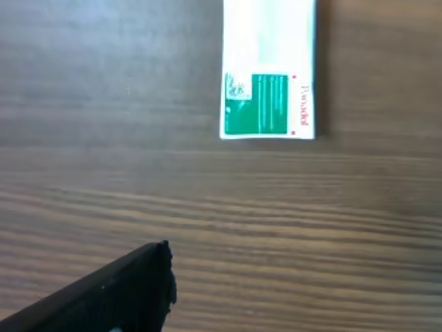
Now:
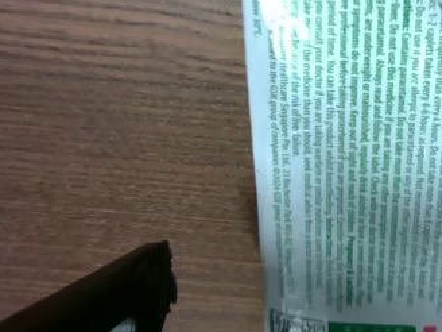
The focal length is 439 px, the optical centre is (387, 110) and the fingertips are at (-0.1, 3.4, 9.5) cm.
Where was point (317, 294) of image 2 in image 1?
[246, 57]
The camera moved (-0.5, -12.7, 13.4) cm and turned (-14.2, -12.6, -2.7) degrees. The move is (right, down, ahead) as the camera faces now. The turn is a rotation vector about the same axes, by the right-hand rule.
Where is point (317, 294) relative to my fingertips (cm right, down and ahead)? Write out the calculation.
Match in image 1: (246, 57)
Lens distortion: small
With the camera's turn undone = (246, 57) rotated by (14.2, 12.6, 2.7) degrees = (347, -59)
Shift in y = -59 - 294 = -353 px
Pixels from centre = -59 - 110 = -169 px
Depth = (focal length * move down - pixels from centre * move ahead) / shift = (439 * (-12.7) - (-169) * 13.4) / (-353) = (-5575.3 - (-2264.6)) / (-353) = -3310.7 / (-353) = 9.4 cm
Right of the camera = (x - centre x) * depth / focal length = (317 - 387) * 9.4 / 439 = -1.5 cm
Down from the camera = (y - centre y) * depth / focal length = (294 - 110) * 9.4 / 439 = 3.9 cm
Offset = (right, down, depth) - fingertips = (-1.5, 3.9, 9.4) - (-0.1, 3.4, 9.5) = (-1.4, 0.5, -0.1) cm
If I closed now, would that point be between the fingertips? yes
